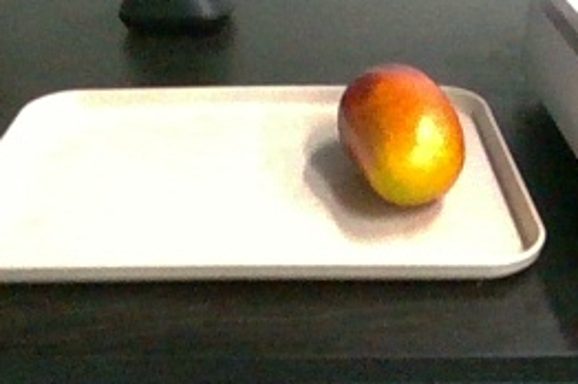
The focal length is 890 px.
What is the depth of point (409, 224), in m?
0.462
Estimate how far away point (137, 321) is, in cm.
40.0
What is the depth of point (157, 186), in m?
0.507
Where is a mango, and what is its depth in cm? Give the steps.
Position in the image: (398, 124)
Endpoints: (358, 165), (449, 102)
Size in pixels = √((449 - 358)² + (165 - 102)²) = 111 px
Physical size ≈ 5.9 cm
Depth = focal length × physical size / size in pixels = 890 × 5.9 / 111 = 47.3 cm
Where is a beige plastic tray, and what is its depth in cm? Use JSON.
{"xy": [109, 182], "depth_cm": 51.1}
